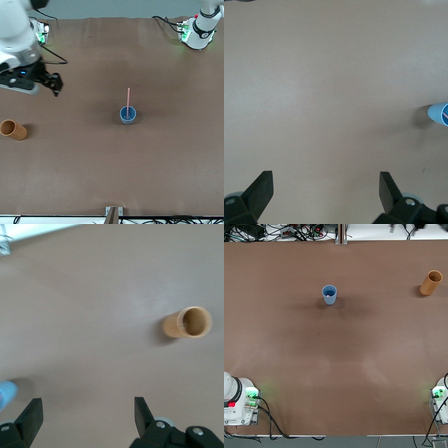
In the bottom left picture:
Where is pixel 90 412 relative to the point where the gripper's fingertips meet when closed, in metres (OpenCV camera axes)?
(-0.050, 0.190, 0.424)

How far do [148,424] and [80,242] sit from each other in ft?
1.973

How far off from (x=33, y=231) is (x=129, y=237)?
1.021ft

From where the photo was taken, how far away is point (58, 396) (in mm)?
580

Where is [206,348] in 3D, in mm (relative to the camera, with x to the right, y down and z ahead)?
(308, 42, 606)

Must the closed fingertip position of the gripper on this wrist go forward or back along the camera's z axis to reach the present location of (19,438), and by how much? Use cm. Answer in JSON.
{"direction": "back", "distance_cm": 7.2}

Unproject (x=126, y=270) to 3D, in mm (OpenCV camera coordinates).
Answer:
(47, -212, 589)

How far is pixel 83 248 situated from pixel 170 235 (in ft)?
0.933

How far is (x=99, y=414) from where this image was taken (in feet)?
1.930

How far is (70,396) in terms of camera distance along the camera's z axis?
0.582 metres

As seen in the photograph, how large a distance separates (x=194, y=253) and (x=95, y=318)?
0.384 metres

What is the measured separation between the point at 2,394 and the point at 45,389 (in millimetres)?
136

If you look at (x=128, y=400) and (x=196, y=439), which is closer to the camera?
(x=196, y=439)

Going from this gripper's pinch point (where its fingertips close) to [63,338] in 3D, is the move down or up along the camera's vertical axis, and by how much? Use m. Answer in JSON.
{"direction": "up", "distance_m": 0.054}

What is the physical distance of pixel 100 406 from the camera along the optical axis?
588 mm

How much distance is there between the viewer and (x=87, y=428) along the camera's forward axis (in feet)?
1.924

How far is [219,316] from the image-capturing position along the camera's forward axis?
23.92 inches

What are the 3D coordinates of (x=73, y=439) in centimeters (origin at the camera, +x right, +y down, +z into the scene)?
(-12.7, 34.2, 58.4)

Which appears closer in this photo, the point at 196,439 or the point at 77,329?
the point at 196,439

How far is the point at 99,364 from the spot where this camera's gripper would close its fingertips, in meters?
0.426

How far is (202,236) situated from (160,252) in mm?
146

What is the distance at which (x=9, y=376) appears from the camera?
57.0 centimetres

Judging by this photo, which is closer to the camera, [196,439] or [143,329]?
[196,439]

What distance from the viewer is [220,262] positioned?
0.605m

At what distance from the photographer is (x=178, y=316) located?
1.634 feet
